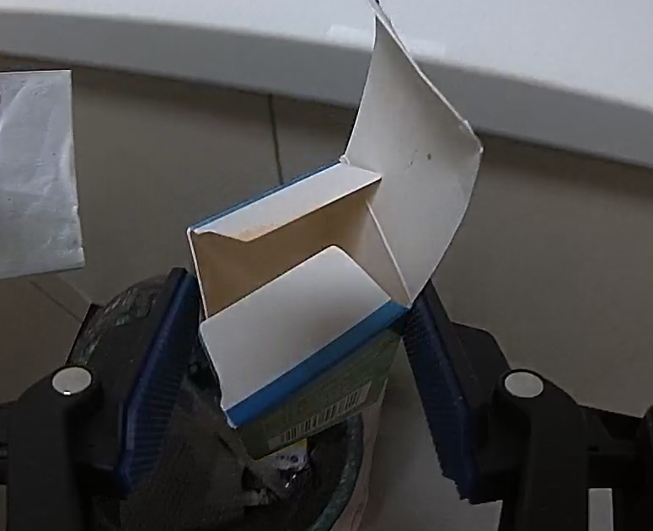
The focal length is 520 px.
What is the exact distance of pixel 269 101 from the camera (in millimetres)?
274

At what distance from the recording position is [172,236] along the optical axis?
491 millimetres

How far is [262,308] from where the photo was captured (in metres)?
0.110

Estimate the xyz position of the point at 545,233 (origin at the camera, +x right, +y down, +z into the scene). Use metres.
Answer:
(0.145, -0.016, 0.323)

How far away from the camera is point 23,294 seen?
719 mm

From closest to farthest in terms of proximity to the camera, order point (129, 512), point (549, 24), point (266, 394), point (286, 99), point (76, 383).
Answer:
point (76, 383), point (266, 394), point (549, 24), point (286, 99), point (129, 512)

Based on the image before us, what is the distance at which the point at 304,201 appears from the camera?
0.121 metres

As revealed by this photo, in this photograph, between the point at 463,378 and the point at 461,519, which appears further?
the point at 461,519

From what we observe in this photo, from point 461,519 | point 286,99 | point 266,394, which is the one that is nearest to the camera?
point 266,394

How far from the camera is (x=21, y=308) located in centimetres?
72.3

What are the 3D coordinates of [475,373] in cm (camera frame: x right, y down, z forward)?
(2.7, 2.0, 9.0)

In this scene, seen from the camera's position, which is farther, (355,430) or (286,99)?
(355,430)

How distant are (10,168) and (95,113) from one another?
191 millimetres

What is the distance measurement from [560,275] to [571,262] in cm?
2.2

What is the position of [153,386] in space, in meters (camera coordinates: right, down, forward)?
(-0.030, 0.022, 0.087)

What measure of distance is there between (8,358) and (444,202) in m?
0.823

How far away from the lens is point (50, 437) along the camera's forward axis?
0.217 ft

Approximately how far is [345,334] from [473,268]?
303 millimetres

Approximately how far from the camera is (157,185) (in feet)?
1.310

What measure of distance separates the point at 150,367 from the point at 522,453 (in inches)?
2.45

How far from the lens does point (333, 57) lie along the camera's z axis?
20.8cm

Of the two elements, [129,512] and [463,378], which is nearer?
[463,378]

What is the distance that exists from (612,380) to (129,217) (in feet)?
1.967
